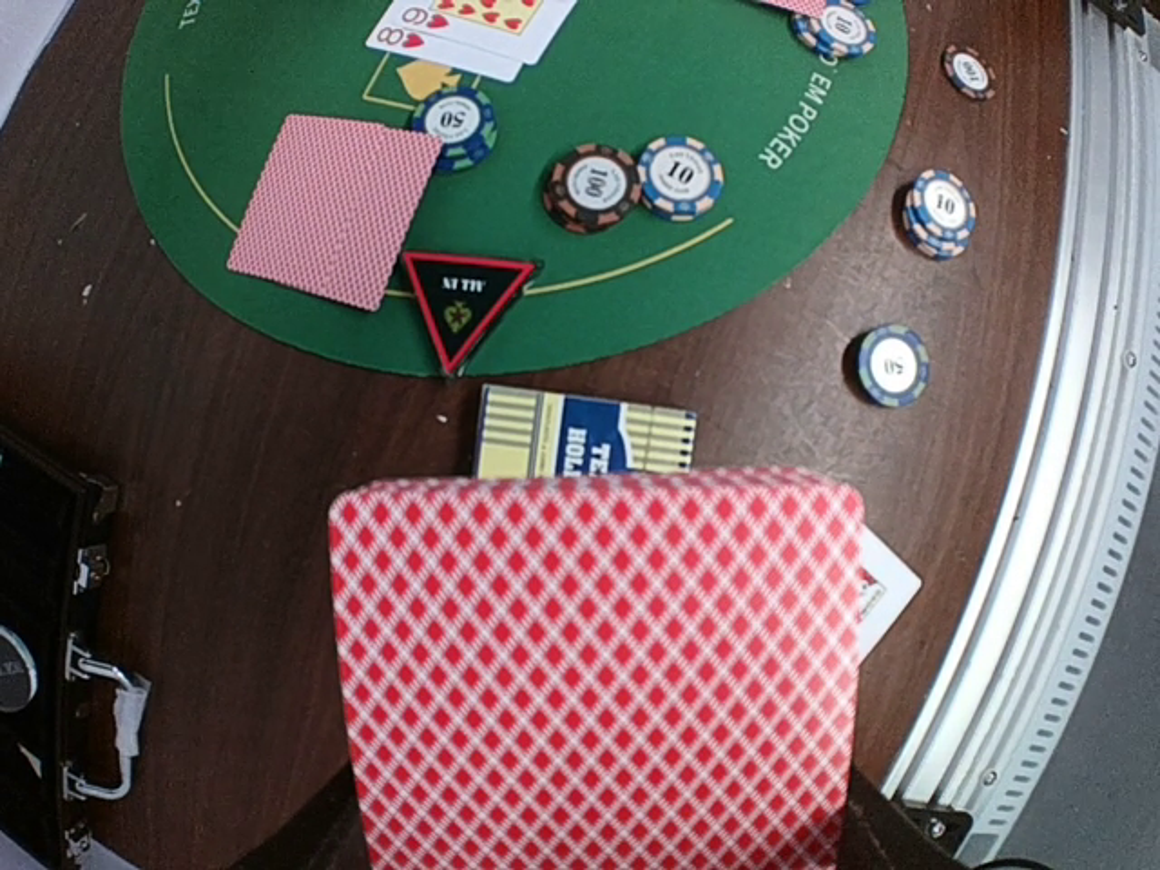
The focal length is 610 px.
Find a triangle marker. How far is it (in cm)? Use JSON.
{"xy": [464, 294], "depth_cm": 25.6}
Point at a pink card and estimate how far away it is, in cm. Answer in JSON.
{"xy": [345, 182], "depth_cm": 25.6}
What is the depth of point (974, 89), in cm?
27.4
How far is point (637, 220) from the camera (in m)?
0.269
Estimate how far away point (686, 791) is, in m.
0.066
